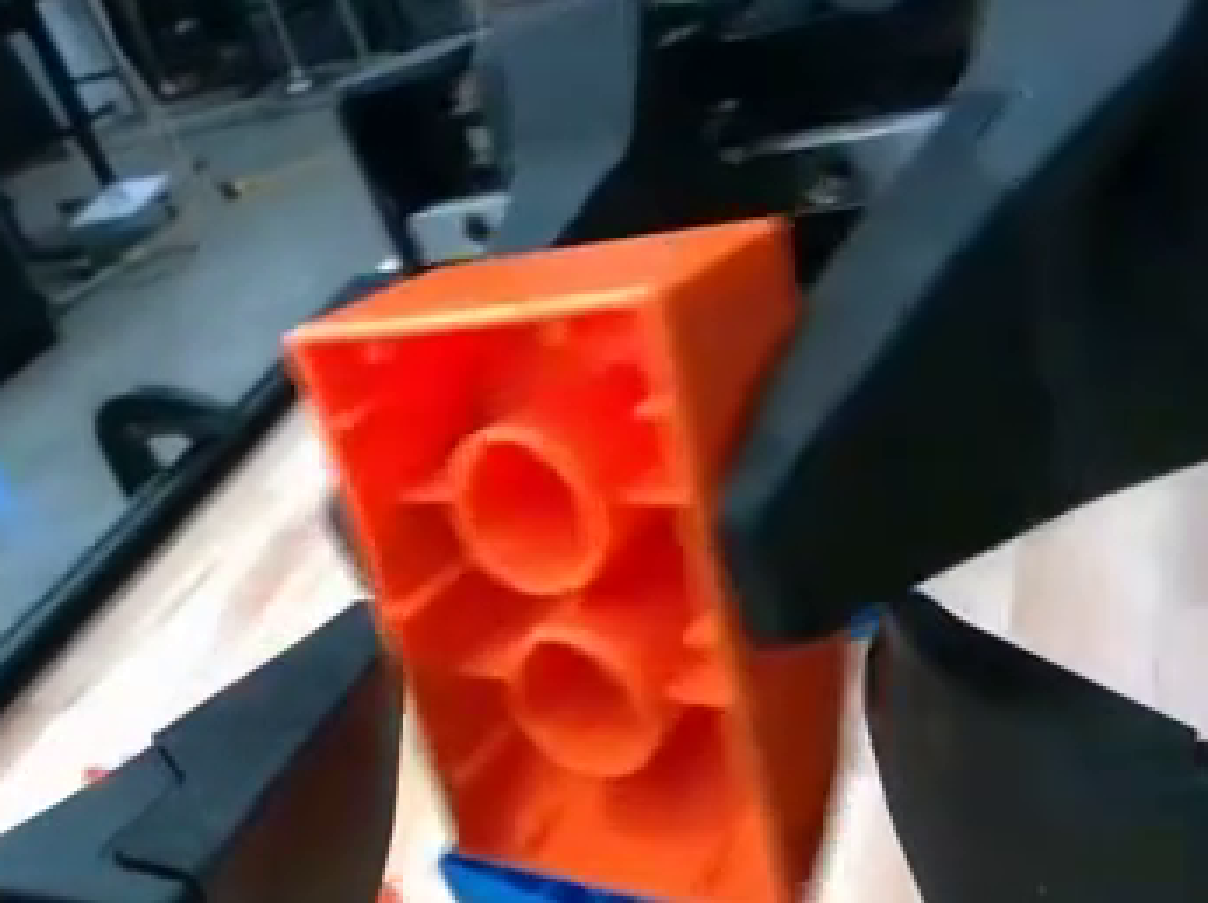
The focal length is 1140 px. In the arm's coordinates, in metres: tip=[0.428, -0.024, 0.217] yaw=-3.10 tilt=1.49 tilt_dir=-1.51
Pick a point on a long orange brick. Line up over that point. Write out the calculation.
Long orange brick: at (586, 575)
Spot straight below the gripper: (629, 656)
Gap right in the image ~ -0.001 m
Gap up in the image ~ -0.022 m (measured parallel to the ground, though from here the point appears above the landing spot)
Image right, in the arm's axes = (cos(yaw), sin(yaw)) = (cos(-3.10), sin(-3.10)) = (-0.999, -0.042)
Image up, in the arm's axes = (-sin(yaw), cos(yaw)) = (0.042, -0.999)
Move = gap right * image right + gap up * image up = -0.001 * (-0.999, -0.042) + (-0.022) * (0.042, -0.999) = (0.000, 0.022) m
New position = tip + move = (0.428, -0.024) + (0.000, 0.022) = (0.428, -0.002) m
Length of the move = sqrt(0.000**2 + 0.022**2) = 0.022 m
Lined up already (within 0.02 m)? 0.022 >= 0.02, so no
